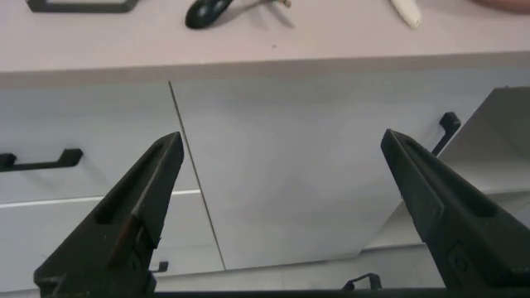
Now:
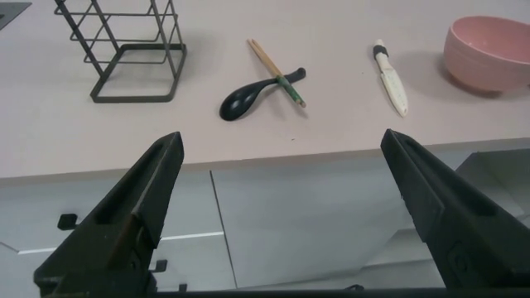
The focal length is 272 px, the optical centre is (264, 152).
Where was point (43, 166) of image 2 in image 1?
out of view
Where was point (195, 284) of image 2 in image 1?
[177, 261]
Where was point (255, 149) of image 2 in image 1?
[225, 52]
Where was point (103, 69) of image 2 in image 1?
out of view
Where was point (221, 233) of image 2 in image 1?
[197, 191]
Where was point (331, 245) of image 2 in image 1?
[327, 216]
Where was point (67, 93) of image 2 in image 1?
[2, 4]
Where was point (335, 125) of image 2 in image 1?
[328, 34]
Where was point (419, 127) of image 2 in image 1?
[433, 39]
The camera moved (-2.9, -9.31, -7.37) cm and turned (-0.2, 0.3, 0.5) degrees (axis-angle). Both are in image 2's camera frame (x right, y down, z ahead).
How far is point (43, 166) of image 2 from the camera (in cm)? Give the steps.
Same point in image 1: out of view, so can't triangulate
Estimated depth ~ 31.8 cm
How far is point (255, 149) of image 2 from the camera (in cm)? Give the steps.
Same point in image 1: (225, 52)
Lens distortion: small
Corrected for the turn = (225, 52) rotated by (0.2, -0.3, -0.5) degrees = (223, 51)
Shift in y = 51 - 149 = -98 px
Pixels from centre = 51 - 152 = -101 px
Depth = (focal length * move down - pixels from centre * move ahead) / shift = (272 * (-9.31) - (-101) * (-7.37)) / (-98) = (-2532.32 - 744.37) / (-98) = -3276.69 / (-98) = 33.4 cm
